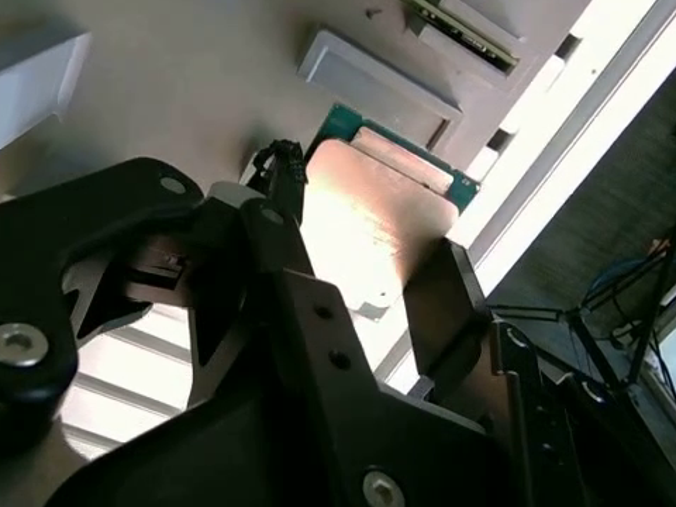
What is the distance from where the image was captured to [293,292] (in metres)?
0.091

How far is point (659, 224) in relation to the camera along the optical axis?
3.912 ft

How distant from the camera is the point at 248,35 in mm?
190

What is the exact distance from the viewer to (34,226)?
0.083 metres

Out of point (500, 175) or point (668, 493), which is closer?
point (668, 493)

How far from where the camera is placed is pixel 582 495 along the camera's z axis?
0.082 m

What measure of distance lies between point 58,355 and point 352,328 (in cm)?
4.4

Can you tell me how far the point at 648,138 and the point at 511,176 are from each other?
1033mm

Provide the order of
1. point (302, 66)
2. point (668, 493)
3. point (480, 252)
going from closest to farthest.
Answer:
point (668, 493) < point (302, 66) < point (480, 252)

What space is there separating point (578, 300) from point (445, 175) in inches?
50.01

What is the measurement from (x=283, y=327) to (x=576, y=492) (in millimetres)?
49

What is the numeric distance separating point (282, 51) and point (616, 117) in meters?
0.129

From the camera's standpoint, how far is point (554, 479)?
8.1cm

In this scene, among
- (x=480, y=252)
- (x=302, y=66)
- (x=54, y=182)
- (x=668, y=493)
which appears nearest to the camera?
(x=668, y=493)

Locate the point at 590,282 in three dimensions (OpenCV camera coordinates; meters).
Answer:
(0.572, 0.066, 1.270)

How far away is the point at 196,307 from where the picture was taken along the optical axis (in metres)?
0.110

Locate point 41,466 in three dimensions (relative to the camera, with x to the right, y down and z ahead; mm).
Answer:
(-35, 25, 64)

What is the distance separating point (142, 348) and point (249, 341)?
198mm

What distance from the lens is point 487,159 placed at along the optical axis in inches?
8.75

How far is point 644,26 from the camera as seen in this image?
0.649ft

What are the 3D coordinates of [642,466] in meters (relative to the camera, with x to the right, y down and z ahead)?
(0.054, 0.038, 0.099)

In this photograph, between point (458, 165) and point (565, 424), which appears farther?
point (458, 165)

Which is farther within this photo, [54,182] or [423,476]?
[54,182]
